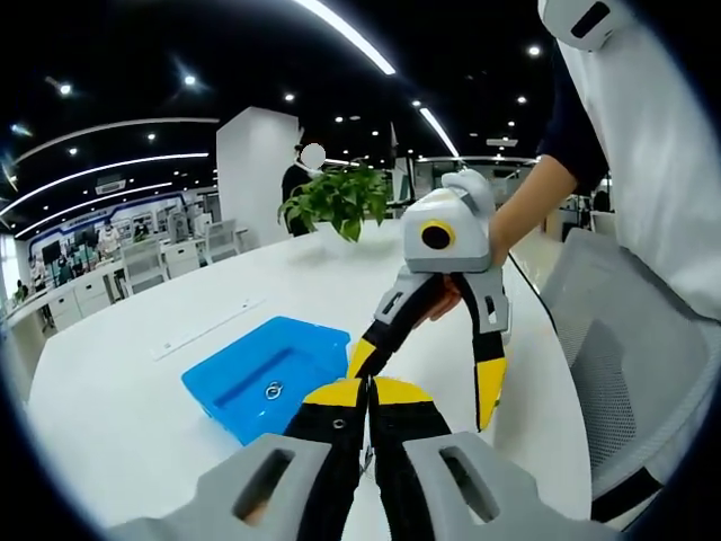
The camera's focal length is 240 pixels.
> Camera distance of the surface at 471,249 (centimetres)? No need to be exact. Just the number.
17
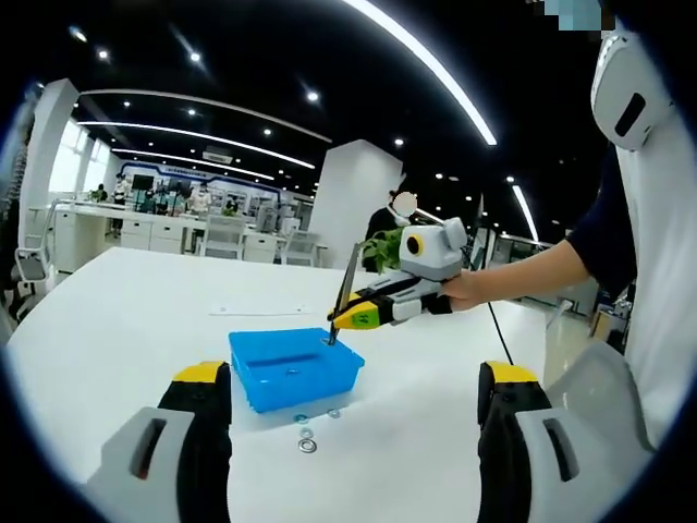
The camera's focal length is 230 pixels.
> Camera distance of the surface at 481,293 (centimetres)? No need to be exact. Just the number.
29
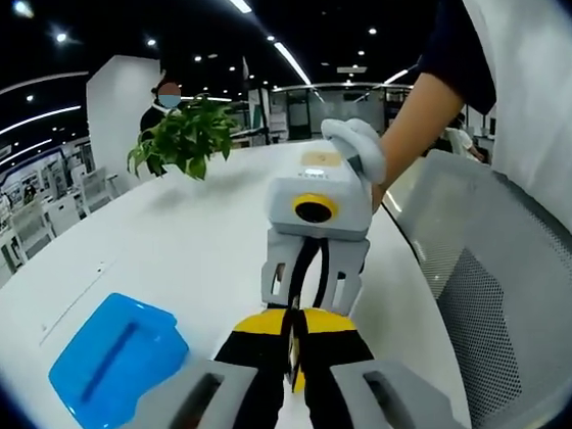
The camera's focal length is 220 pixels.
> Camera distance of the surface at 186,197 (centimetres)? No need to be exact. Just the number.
70
